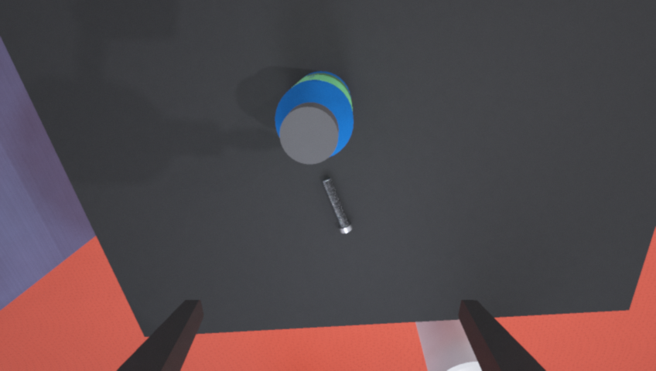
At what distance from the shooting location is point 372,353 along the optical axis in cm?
131.9

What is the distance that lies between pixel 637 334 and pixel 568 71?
4.967 ft

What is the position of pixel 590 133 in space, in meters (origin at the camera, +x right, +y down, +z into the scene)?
(0.208, -0.041, 0.259)

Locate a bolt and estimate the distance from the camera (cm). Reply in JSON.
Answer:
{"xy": [337, 206], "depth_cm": 28.6}

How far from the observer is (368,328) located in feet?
4.15

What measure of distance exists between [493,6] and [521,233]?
19.3 centimetres

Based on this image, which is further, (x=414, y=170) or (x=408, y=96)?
(x=414, y=170)

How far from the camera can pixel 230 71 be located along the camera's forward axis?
0.25m

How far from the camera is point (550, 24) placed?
0.23m

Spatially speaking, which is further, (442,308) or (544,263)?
(442,308)

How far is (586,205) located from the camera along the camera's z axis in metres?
0.28

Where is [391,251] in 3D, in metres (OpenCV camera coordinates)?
(0.060, 0.063, 0.313)

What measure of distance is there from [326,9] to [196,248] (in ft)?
0.80

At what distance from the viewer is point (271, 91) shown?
25.7cm

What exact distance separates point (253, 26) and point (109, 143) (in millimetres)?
161

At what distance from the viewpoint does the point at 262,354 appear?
1351 millimetres

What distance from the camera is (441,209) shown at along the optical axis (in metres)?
0.29

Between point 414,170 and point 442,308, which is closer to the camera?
point 414,170

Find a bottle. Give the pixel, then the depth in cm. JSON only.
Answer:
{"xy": [315, 117], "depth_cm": 16.2}
